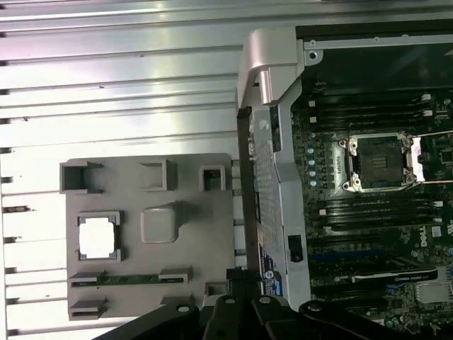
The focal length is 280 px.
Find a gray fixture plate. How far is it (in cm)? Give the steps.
Position in the image: (203, 247)
Edges: (66, 238), (233, 233)
Span in pixels = sqrt((233 - 66)^2 + (238 - 233)^2) = 167 px
Actual span ≈ 21.6 cm
Depth = focal length * actual span / span in pixels = 280 * 21.6 / 167 = 36.2 cm
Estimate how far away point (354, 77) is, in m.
0.306
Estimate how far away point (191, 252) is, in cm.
36.5
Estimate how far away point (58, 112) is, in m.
0.375
